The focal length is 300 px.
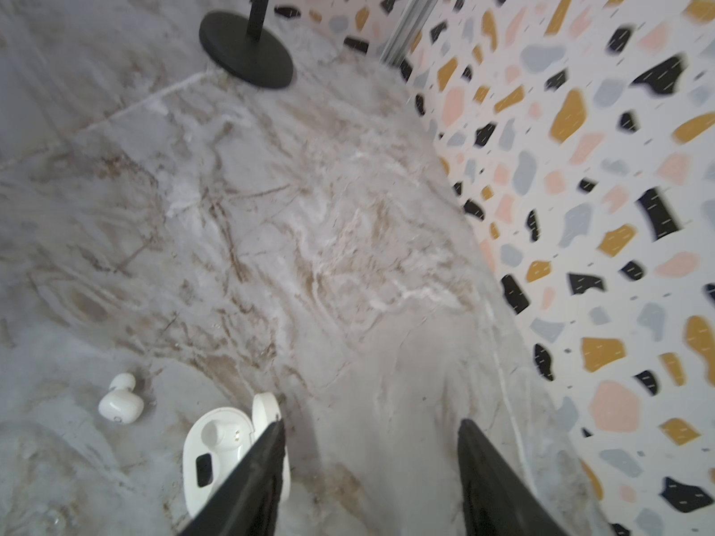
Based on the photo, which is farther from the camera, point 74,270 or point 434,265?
point 434,265

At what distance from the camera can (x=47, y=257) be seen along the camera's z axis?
0.684ft

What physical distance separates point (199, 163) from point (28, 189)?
116mm

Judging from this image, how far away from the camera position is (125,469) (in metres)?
0.182

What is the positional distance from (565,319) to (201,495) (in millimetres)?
447

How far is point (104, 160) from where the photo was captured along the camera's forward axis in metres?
0.254

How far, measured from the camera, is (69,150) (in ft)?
0.805

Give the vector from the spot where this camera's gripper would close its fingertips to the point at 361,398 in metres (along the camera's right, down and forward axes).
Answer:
(0.001, 0.059, 0.175)

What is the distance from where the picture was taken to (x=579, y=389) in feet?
1.293

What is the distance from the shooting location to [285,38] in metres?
0.468

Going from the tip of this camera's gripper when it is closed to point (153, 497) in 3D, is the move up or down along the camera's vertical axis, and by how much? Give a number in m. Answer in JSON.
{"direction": "down", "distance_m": 0.075}

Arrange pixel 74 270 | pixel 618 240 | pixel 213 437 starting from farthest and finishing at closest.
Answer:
pixel 618 240 > pixel 74 270 > pixel 213 437

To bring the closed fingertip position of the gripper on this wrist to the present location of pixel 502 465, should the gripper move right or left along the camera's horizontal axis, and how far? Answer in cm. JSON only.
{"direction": "right", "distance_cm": 3.2}

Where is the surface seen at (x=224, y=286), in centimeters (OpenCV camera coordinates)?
(-10.9, 1.4, 25.5)

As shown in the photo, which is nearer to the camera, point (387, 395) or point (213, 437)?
point (213, 437)

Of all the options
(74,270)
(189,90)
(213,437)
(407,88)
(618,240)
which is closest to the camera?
(213,437)

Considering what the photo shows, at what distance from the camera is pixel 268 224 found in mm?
303

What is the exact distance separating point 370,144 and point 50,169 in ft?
1.139

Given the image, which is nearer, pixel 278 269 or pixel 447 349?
pixel 278 269

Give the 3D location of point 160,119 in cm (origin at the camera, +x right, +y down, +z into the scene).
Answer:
(-18.9, -13.4, 29.7)

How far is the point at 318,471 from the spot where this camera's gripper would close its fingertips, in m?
0.165

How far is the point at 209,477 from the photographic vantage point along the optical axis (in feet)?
0.595

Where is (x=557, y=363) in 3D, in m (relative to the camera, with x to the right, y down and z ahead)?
(0.285, 0.128, 0.415)

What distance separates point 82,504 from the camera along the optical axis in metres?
0.168

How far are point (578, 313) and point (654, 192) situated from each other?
0.159m

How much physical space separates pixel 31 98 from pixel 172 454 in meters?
0.280

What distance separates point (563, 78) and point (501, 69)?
0.344 feet
